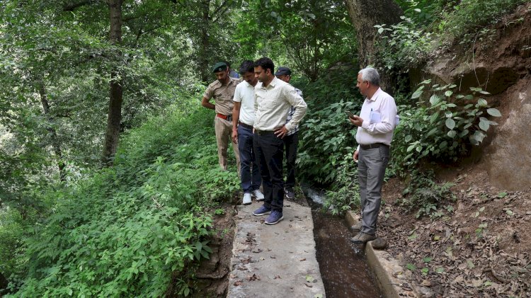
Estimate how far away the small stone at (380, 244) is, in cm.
400.8
